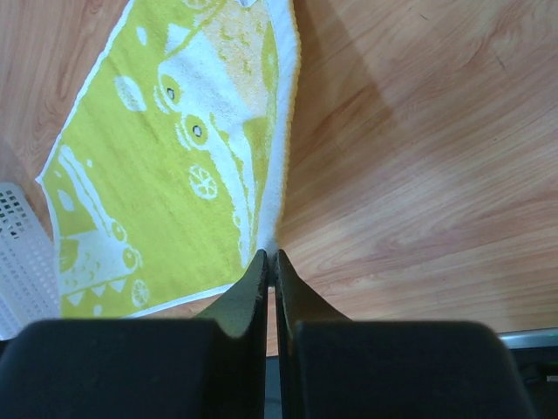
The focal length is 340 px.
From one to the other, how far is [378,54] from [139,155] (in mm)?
244

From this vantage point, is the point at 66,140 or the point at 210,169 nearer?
the point at 210,169

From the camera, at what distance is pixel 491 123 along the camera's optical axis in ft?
0.53

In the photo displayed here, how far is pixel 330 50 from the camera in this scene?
19.0 centimetres

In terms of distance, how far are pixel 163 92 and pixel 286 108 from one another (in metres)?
0.14

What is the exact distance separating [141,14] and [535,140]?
0.27 m

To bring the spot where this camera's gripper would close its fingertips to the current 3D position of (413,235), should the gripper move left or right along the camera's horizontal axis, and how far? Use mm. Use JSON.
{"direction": "right", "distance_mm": 87}

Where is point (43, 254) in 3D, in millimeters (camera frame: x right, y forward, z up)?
(-383, 551, -77)

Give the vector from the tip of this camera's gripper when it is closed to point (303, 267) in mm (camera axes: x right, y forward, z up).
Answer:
(24, 125, -28)

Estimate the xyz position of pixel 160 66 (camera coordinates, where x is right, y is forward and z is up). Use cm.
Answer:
(-9.0, 26.4, 11.1)

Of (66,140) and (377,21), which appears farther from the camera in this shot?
(66,140)

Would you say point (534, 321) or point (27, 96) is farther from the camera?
point (27, 96)

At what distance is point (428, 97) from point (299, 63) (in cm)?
7.1

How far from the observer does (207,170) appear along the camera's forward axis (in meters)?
0.28

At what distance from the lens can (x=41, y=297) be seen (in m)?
0.52

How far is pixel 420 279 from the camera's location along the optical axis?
22.0cm

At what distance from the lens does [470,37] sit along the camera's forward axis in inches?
6.03

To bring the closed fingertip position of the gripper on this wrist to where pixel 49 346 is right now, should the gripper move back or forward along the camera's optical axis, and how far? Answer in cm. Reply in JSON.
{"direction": "back", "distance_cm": 11.7}

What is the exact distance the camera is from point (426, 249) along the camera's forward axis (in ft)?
0.68

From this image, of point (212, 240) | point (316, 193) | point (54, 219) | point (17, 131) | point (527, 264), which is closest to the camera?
point (527, 264)

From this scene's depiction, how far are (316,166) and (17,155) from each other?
1.681 ft

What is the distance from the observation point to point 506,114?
15.8 cm

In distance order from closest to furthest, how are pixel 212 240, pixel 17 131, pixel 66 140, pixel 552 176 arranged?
1. pixel 552 176
2. pixel 212 240
3. pixel 66 140
4. pixel 17 131

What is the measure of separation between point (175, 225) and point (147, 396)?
1.069 ft

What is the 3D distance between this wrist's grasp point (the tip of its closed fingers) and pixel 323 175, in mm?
95

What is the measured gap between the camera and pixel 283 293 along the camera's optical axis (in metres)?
0.09

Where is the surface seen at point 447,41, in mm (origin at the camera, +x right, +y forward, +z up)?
(82, 159, 79)
